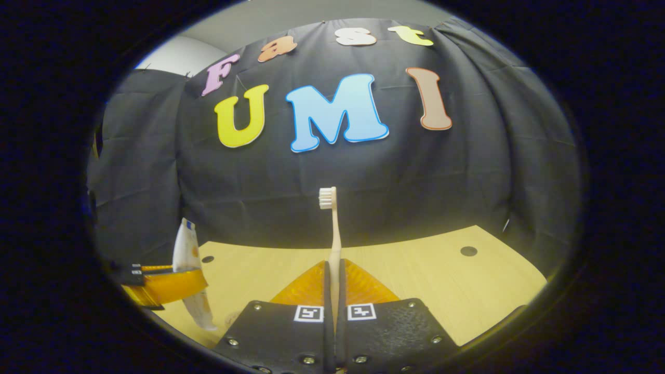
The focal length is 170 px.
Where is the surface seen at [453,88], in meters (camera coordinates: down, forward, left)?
(-0.489, 0.422, -0.501)

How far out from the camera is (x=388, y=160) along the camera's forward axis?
550mm

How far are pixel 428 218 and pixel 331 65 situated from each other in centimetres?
80.1

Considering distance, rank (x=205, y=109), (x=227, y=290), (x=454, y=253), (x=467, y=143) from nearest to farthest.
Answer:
(x=227, y=290) < (x=454, y=253) < (x=467, y=143) < (x=205, y=109)

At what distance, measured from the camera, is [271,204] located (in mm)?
666

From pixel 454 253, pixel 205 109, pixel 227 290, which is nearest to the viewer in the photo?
pixel 227 290

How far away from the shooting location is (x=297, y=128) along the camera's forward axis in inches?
23.24

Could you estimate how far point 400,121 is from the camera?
1.657ft

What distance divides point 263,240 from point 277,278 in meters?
0.379

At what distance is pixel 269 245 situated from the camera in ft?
2.342

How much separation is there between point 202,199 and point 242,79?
0.750 metres

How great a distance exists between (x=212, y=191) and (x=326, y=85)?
2.511 feet

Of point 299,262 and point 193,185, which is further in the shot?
point 193,185

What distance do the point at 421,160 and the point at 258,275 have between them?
0.676 metres

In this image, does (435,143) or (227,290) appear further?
(435,143)

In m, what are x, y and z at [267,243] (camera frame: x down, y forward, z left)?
(0.277, 0.713, 0.309)

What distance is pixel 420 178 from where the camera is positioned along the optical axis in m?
0.548

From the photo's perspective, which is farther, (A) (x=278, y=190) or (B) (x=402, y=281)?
(A) (x=278, y=190)

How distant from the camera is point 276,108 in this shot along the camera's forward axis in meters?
0.587

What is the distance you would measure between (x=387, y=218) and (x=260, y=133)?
644 millimetres

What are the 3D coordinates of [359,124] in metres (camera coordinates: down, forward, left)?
(-0.262, 0.537, -0.093)

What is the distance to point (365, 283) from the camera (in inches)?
3.87

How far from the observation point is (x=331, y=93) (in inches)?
20.90
